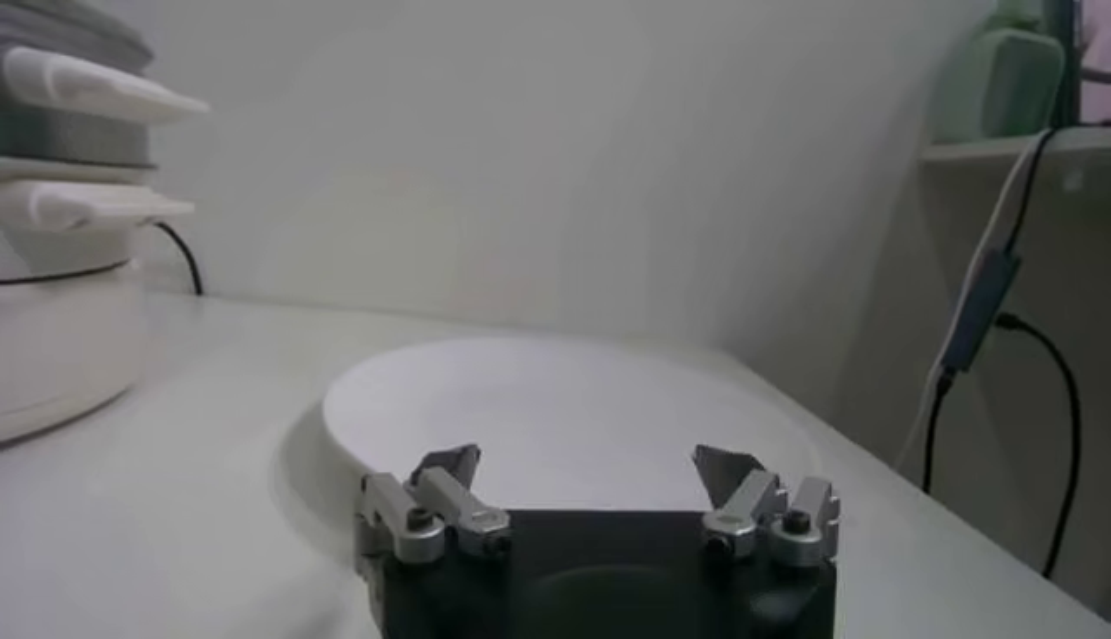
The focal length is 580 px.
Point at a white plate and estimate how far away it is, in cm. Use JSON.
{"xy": [587, 417], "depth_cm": 43.3}
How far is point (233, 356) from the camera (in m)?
0.478
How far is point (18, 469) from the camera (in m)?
0.285
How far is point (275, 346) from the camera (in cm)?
51.7
